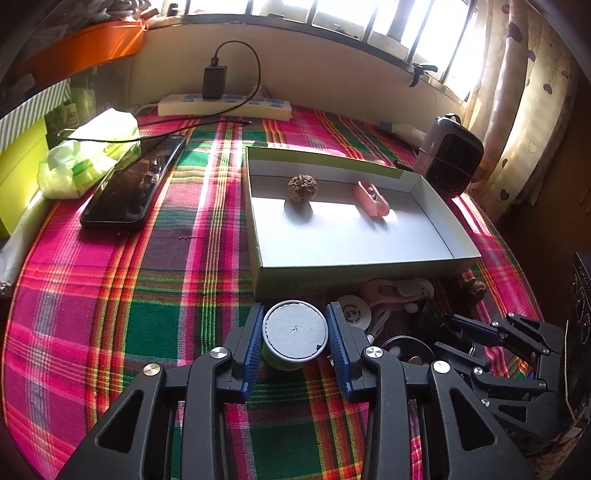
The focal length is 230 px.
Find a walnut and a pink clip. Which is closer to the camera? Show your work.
Walnut: pixel (302, 187), depth ≈ 20.1 cm
Pink clip: pixel (366, 194), depth ≈ 23.1 cm
Depths: 20.1 < 23.1
Answer: walnut
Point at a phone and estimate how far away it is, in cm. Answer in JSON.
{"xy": [124, 199], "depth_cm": 16.3}
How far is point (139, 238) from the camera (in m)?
0.153
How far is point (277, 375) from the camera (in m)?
0.120
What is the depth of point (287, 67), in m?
0.387
